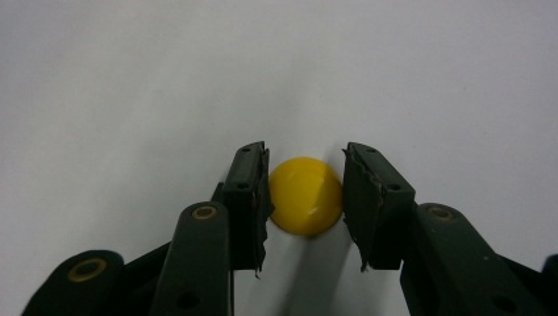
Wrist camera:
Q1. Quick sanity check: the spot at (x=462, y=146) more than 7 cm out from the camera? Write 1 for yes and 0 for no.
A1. 1

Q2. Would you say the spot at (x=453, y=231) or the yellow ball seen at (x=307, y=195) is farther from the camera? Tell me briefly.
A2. The yellow ball seen at (x=307, y=195) is further.

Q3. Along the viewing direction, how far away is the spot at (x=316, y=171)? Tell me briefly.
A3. Estimated at 10.7 cm.

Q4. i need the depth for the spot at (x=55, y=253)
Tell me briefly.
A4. Somewhere near 10.3 cm.

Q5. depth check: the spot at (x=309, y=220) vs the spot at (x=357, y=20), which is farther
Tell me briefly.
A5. The spot at (x=357, y=20), I'd say.

